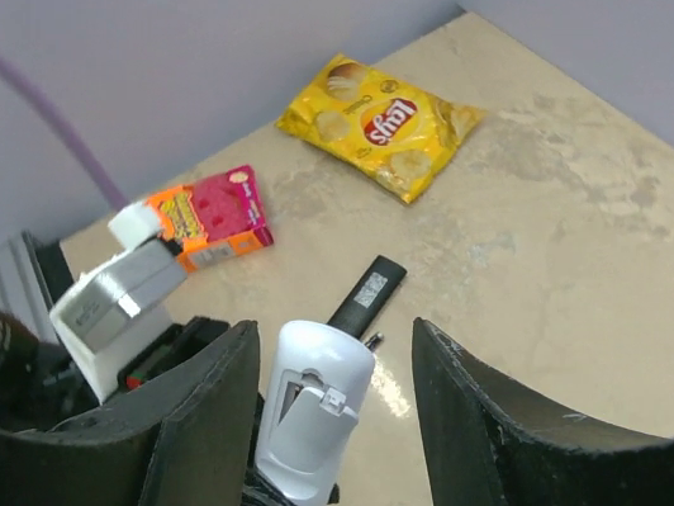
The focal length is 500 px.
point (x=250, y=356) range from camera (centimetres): 13
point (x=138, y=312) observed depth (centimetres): 20
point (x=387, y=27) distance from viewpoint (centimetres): 77
